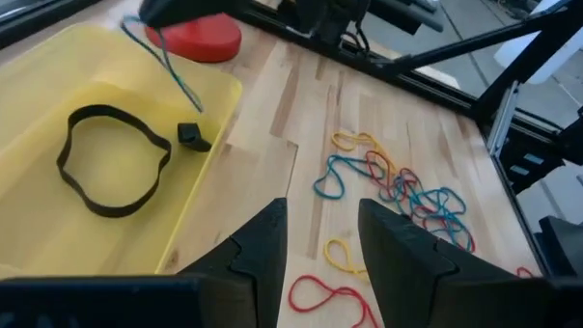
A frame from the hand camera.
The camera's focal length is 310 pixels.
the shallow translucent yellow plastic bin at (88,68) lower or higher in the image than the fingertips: Higher.
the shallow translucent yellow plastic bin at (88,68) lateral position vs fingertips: 0.250 meters to the left.
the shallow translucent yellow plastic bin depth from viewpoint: 0.356 meters.
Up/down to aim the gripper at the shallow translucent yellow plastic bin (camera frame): Up.
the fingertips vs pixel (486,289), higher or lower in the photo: Higher.
